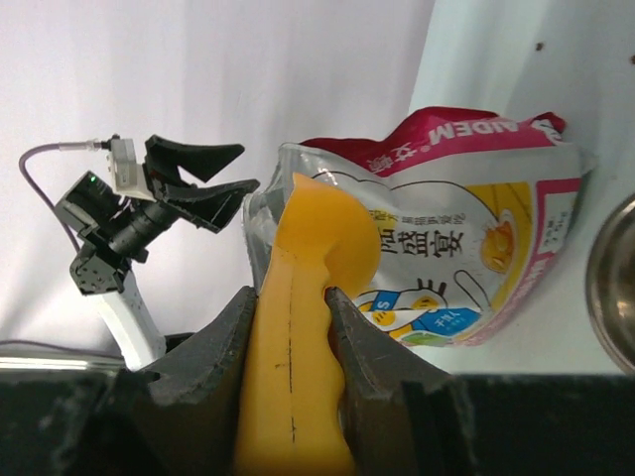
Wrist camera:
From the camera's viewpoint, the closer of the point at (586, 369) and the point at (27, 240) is the point at (586, 369).
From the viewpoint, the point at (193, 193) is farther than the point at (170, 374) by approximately 431 mm.
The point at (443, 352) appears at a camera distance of 635 mm.
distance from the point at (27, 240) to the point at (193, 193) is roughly 651 mm
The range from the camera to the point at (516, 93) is 518 mm.
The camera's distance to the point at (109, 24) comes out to 751 mm.
